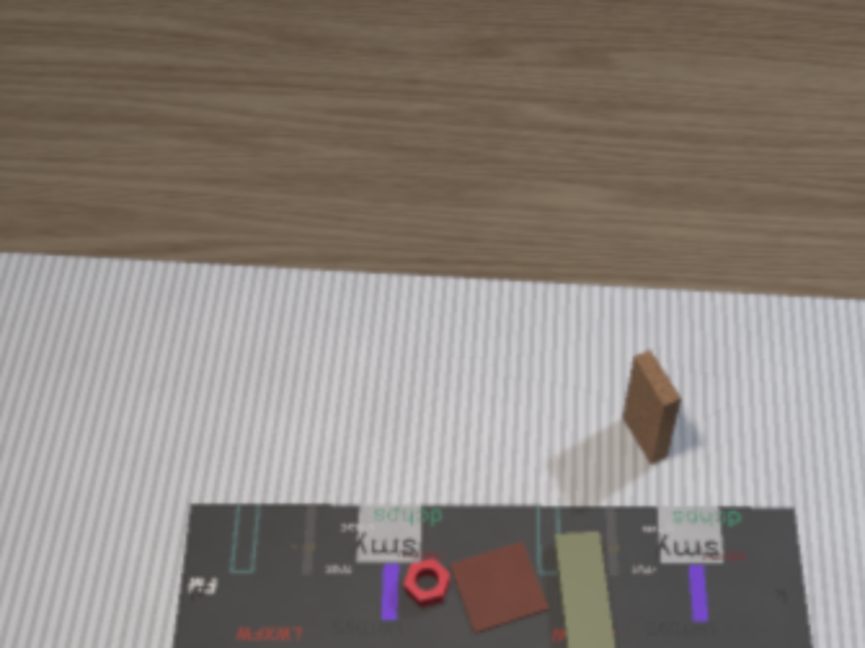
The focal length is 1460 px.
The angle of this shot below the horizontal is 56 degrees.
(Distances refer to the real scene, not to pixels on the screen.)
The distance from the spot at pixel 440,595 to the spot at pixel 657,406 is 18.4 centimeters.
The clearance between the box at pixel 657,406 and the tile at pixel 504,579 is 10.6 centimeters.
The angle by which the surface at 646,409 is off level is 90 degrees.
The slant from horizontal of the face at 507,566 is 0 degrees.
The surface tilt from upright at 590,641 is 90 degrees.
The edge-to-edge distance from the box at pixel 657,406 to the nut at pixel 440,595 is 16.2 centimeters.
